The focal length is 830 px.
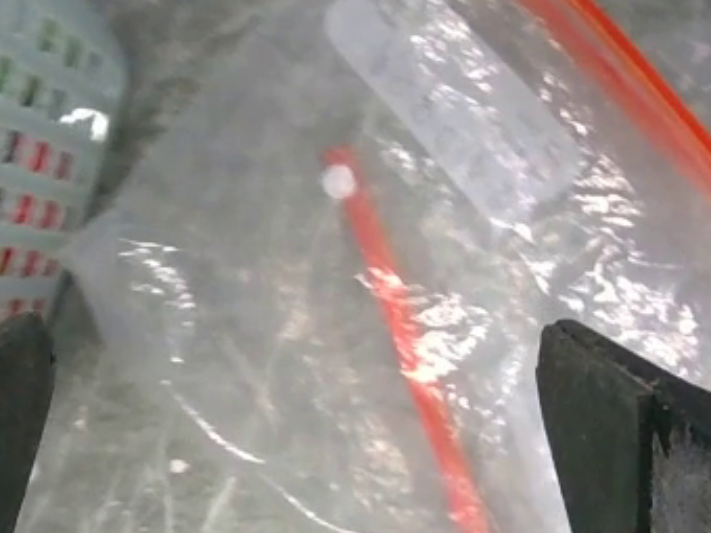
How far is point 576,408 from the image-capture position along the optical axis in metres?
0.13

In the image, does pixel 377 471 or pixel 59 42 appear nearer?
pixel 59 42

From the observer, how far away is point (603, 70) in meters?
0.37

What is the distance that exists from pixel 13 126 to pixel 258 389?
159 millimetres

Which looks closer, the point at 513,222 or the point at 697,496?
the point at 697,496

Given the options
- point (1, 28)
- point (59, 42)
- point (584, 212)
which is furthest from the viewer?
point (584, 212)

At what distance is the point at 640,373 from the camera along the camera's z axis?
0.12m

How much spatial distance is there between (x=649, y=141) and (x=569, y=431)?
0.859 feet

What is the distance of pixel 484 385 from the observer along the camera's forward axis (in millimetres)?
365

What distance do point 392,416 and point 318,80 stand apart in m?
0.16

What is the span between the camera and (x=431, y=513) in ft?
1.20

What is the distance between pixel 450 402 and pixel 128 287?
160 mm

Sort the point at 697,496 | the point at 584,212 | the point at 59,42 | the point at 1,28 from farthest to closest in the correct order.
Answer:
the point at 584,212, the point at 59,42, the point at 1,28, the point at 697,496

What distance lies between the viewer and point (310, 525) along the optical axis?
0.37 metres

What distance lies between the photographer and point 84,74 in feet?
1.11

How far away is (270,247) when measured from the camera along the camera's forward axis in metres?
0.38

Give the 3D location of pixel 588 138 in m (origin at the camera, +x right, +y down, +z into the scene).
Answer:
(0.103, -0.057, 0.366)

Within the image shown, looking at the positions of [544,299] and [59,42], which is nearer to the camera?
[59,42]

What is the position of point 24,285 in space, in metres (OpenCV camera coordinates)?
(-0.141, 0.008, 0.345)

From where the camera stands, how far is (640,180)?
14.27 inches

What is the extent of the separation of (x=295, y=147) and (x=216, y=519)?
0.17 metres

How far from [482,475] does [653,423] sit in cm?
27.3

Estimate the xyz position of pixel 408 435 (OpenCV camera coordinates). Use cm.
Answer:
(2.3, 7.5, 36.9)
